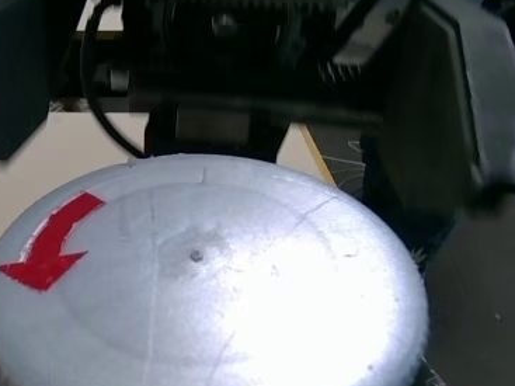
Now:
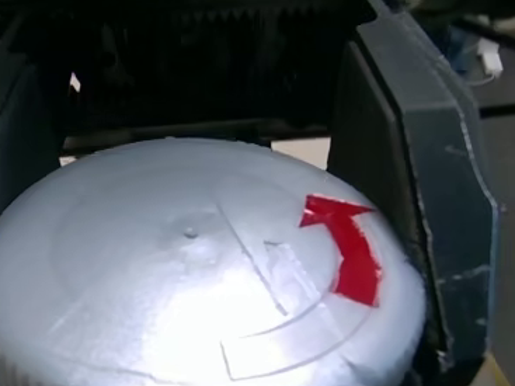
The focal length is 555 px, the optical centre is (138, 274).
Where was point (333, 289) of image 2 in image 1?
moved
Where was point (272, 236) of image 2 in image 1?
moved
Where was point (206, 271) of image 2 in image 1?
moved
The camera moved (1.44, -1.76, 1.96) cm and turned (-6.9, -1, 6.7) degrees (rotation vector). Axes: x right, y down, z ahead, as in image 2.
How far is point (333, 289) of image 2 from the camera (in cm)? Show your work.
In image 1: it moved, so can't triangulate
Depth ≈ 7.0 cm
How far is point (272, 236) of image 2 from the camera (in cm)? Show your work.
In image 1: it moved, so can't triangulate
Depth ≈ 7.6 cm
